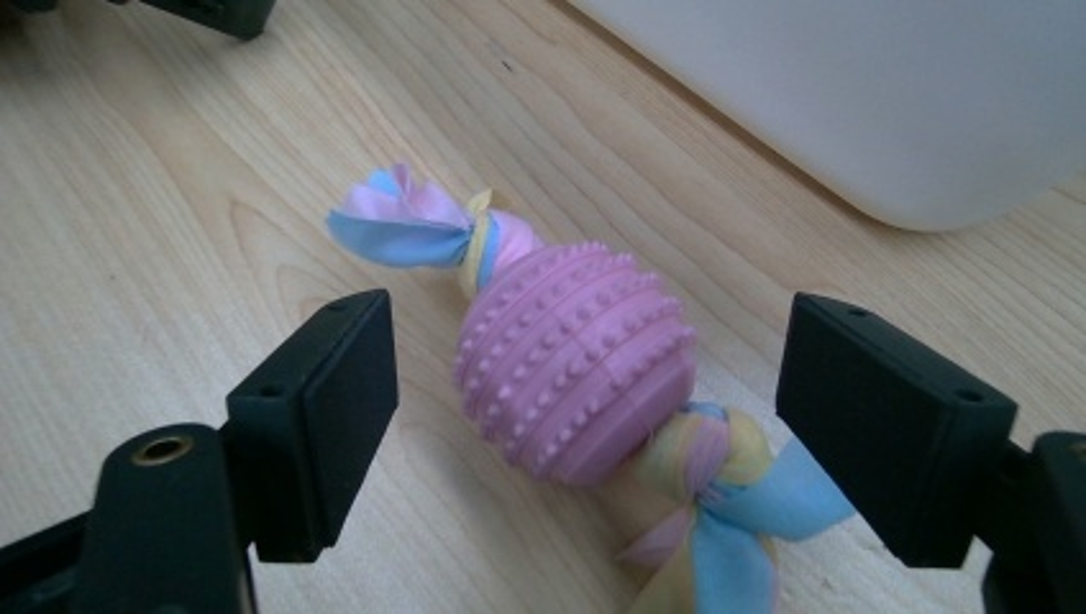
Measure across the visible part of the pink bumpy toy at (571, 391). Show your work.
True span ≈ 4.9 cm
Endpoints: (503, 449), (677, 303)
Span in pixels = sqrt((677 - 503)^2 + (449 - 303)^2) = 227 px
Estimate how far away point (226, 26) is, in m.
0.20
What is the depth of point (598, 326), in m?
0.11
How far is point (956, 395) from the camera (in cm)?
6.5
